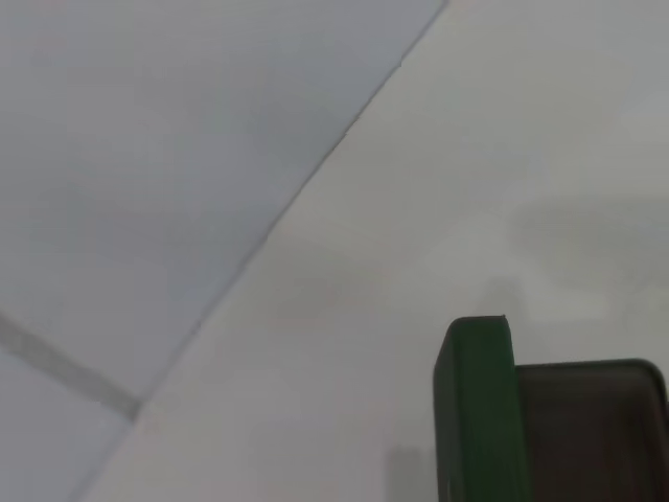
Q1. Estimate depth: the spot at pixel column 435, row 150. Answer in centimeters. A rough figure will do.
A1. The camera's distance to the spot at pixel column 435, row 150 comes out to 46 centimetres.

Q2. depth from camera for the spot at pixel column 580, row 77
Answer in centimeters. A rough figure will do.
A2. From the lens, the spot at pixel column 580, row 77 is about 45 centimetres away.

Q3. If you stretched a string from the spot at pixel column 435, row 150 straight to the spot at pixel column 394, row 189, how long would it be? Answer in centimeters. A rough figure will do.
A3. As the crow flies, the spot at pixel column 435, row 150 to the spot at pixel column 394, row 189 is 4 centimetres.

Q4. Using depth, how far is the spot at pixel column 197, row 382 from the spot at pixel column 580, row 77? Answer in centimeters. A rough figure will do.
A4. Straight-line distance, the spot at pixel column 197, row 382 to the spot at pixel column 580, row 77: 34 centimetres.

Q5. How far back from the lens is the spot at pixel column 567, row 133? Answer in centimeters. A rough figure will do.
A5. The distance from the camera to the spot at pixel column 567, row 133 is 43 centimetres.

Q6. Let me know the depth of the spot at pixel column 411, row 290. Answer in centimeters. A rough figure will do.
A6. Looking through the camera, the spot at pixel column 411, row 290 is about 41 centimetres away.

